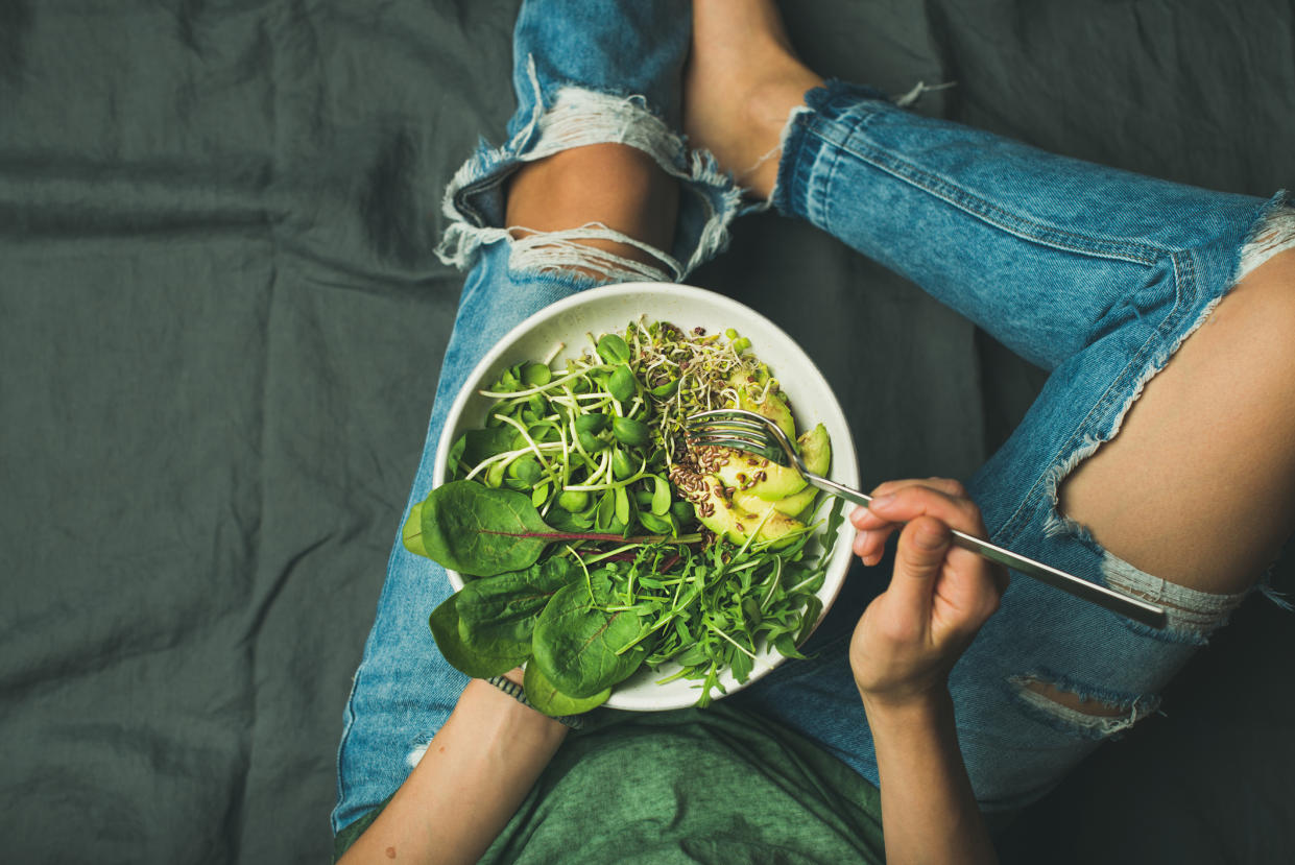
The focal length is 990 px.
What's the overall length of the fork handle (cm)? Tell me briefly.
around 12.5 centimeters
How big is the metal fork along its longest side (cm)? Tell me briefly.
It's 21.1 centimeters long.
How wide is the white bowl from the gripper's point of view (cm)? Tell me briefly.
The white bowl: about 17.7 centimeters.
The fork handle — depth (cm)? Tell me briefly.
Estimated at 32.4 centimeters.
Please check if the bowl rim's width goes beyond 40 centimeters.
no
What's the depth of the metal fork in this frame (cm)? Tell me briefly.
40.6 centimeters.
